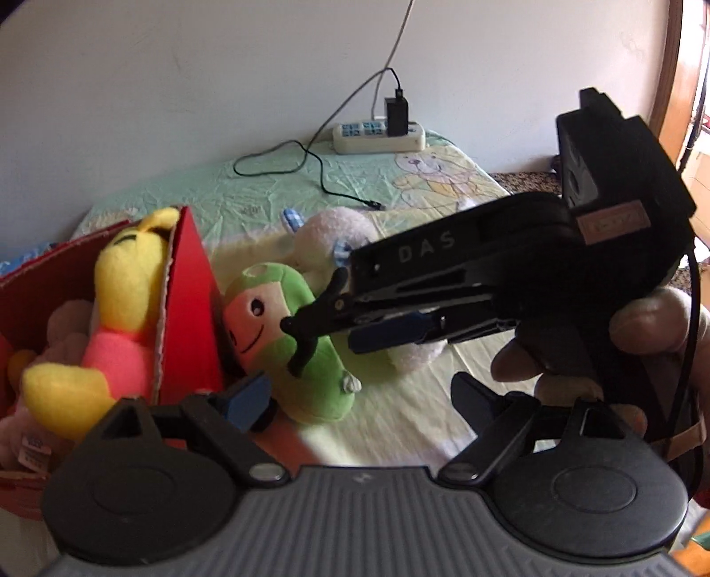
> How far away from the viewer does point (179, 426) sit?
8.0 centimetres
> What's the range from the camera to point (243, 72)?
46.7 centimetres
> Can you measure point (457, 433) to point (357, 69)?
61.8 centimetres
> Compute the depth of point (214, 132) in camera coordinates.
53.0 centimetres
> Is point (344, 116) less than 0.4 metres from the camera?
no
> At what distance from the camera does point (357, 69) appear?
52.7 centimetres
